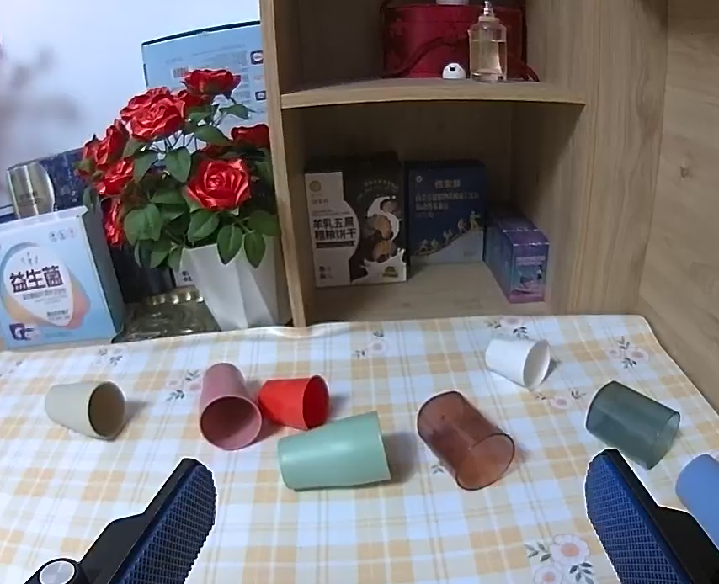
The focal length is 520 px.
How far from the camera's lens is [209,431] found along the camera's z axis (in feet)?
1.841

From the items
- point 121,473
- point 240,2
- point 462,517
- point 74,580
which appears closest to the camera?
point 74,580

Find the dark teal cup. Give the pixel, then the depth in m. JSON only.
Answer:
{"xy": [633, 423], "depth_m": 0.480}

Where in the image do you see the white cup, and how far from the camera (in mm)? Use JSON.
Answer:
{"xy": [518, 359], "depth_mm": 618}

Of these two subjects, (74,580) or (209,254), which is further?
(209,254)

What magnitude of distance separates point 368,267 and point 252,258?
1.127 ft

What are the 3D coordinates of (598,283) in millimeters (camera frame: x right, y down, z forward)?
(373, -18, 756)

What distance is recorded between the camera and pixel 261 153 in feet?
2.426

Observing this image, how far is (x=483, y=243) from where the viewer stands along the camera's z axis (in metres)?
1.029

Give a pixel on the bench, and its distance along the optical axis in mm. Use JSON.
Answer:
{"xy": [321, 576], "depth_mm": 408}

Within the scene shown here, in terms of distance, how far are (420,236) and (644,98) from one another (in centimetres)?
50.9

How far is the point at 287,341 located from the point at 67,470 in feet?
1.202

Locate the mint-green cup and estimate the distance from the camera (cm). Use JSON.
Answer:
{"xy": [334, 451], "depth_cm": 48.0}

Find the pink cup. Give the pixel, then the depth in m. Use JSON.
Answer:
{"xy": [228, 406], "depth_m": 0.595}

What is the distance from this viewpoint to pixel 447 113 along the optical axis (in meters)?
0.975

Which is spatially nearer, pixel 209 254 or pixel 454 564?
pixel 454 564

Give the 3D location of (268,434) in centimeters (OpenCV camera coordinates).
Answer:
(-10.7, 16.5, 58.6)

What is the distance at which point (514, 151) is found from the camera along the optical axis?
0.977 m

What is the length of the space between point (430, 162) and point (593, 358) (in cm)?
50.6

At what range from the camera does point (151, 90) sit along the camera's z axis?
0.663 m

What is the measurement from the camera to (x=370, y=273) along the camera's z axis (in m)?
0.972

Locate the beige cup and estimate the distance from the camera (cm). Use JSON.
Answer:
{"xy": [86, 410], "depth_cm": 55.0}

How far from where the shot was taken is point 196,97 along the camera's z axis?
0.650 m
